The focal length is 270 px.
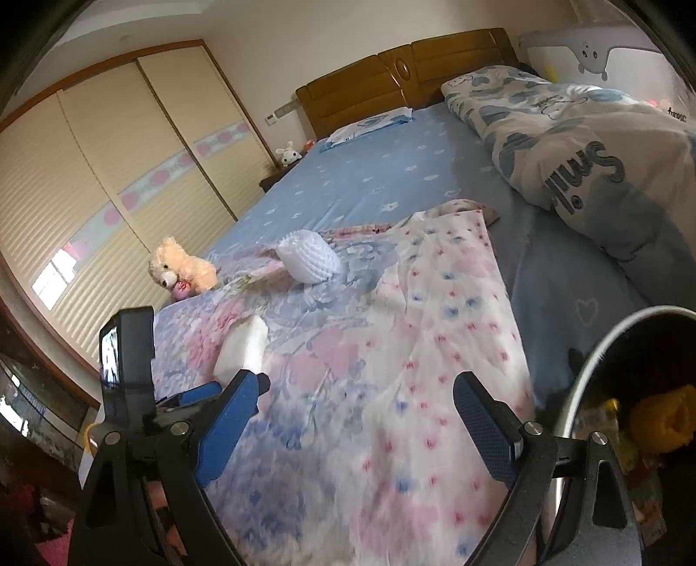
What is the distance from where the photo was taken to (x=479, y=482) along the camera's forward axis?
11.4cm

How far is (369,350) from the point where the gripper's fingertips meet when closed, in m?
0.096

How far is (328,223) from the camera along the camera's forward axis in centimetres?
67.5

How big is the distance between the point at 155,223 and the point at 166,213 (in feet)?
0.396

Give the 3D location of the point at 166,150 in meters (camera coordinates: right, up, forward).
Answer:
(-1.333, 1.056, 1.338)

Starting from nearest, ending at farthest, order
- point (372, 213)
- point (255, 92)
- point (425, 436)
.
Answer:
point (425, 436)
point (372, 213)
point (255, 92)

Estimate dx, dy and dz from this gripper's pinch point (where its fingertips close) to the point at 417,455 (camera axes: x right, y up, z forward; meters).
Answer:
(0.039, -0.061, 0.015)

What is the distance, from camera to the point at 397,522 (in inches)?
4.54

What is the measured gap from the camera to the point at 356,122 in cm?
175.1

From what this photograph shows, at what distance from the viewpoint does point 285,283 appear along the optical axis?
0.376m

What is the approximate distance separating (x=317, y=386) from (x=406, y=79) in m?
2.138

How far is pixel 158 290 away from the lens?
1326 millimetres

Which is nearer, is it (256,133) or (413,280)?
(413,280)

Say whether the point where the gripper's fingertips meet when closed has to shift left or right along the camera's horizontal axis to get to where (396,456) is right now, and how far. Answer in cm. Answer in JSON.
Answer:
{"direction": "right", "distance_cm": 2.6}

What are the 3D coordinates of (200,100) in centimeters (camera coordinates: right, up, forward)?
(-129.9, 167.8, 151.5)

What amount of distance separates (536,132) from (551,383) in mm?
502

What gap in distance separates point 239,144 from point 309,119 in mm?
667

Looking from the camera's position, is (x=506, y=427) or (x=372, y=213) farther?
(x=372, y=213)

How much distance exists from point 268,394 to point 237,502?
110 millimetres

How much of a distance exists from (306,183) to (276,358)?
1.038m

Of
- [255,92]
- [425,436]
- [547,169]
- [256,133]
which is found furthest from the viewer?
[256,133]

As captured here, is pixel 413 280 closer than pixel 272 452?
No

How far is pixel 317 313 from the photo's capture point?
0.959 ft

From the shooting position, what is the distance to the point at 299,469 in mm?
168

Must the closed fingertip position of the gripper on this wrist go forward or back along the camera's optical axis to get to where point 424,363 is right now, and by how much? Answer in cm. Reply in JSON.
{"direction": "forward", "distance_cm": 6.3}

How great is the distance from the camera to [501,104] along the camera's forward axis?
2.215 feet

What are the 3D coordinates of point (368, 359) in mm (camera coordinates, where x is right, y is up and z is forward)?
(12, -50, 218)
